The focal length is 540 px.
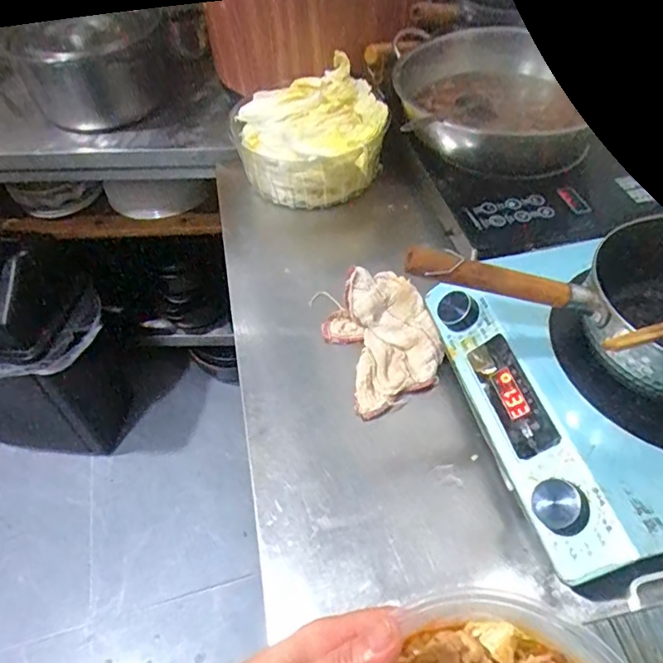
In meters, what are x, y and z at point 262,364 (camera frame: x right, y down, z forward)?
(-0.077, 0.036, 0.605)

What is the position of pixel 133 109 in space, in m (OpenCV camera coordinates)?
(-0.367, -0.409, 1.003)

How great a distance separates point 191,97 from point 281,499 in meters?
0.70

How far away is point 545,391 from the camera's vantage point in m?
0.50

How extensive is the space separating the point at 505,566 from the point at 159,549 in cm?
114.2

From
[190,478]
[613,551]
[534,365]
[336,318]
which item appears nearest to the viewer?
[613,551]

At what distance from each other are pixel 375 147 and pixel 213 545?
41.16 inches

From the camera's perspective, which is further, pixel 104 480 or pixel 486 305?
pixel 104 480

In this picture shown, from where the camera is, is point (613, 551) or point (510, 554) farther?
point (510, 554)

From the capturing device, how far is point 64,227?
1466 millimetres

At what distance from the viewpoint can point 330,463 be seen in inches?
20.78

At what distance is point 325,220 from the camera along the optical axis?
77.2cm

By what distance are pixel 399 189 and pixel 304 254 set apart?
16.5 cm

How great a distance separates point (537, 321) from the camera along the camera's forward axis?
55.9 cm

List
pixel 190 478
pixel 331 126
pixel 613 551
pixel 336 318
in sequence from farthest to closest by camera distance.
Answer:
1. pixel 190 478
2. pixel 331 126
3. pixel 336 318
4. pixel 613 551

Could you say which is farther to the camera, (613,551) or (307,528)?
(307,528)

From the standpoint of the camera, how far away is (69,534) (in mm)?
1484

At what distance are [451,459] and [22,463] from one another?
147.6 cm

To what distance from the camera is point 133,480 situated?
150.5 cm

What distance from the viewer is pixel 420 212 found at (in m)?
0.79

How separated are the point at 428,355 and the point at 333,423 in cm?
13.0

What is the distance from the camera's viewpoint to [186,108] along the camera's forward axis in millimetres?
920

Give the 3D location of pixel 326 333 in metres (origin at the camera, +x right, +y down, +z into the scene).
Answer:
(-0.005, 0.002, 0.626)
